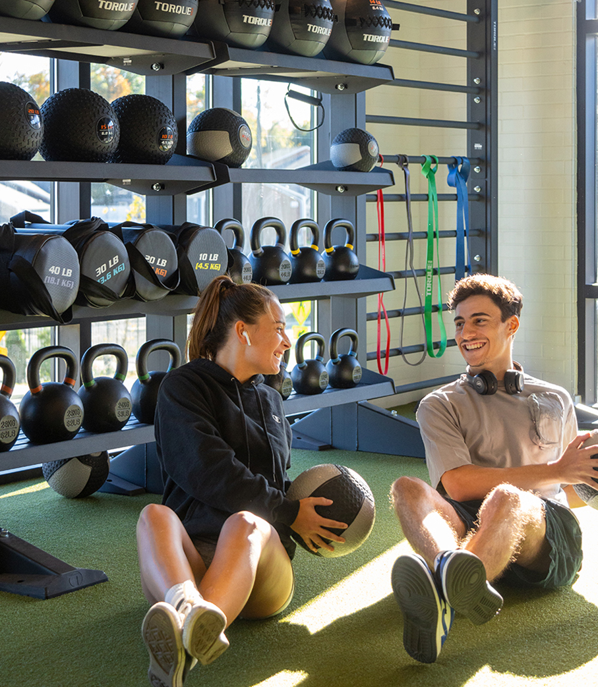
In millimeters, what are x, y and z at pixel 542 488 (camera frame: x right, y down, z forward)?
(696, 415, 2668)

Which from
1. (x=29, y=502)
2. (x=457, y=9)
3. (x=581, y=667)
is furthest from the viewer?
(x=457, y=9)

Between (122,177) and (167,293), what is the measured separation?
0.47 metres

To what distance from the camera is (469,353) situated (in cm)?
276

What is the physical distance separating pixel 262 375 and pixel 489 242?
3.20 meters

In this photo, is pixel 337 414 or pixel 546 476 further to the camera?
pixel 337 414

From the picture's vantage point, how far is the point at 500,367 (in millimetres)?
2764

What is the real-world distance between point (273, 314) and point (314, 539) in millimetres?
619

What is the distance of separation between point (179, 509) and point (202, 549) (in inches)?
6.0

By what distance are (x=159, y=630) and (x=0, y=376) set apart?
2462 mm

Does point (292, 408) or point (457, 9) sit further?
point (457, 9)

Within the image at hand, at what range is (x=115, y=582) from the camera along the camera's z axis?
301 centimetres

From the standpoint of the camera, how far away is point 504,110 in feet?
19.8

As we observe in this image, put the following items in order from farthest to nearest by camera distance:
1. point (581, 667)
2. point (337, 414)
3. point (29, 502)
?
point (337, 414) → point (29, 502) → point (581, 667)

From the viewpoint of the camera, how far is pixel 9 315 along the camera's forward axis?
10.1ft

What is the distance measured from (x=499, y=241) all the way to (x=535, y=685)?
4283 mm

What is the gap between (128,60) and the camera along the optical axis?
3.67 meters

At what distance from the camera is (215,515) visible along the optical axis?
8.07 ft

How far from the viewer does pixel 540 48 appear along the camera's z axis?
5.85 meters

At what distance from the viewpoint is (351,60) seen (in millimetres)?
4136

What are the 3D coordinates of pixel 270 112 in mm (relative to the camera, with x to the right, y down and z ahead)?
(-165, -1352, 5373)

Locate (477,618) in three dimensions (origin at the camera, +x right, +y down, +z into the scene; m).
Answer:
(0.43, 0.66, 2.25)

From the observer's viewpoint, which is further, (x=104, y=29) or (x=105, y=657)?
(x=104, y=29)
